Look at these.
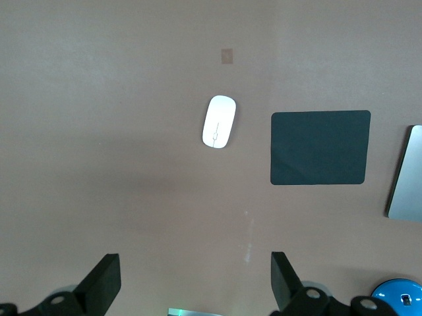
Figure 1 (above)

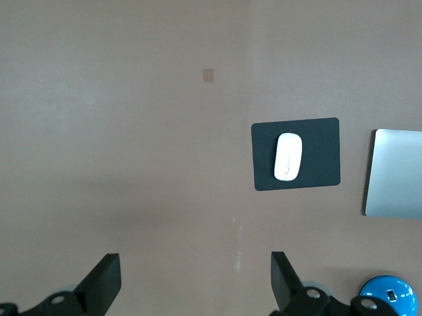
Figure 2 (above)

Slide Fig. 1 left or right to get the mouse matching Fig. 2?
Right.
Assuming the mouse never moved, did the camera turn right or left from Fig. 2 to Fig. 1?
Right.
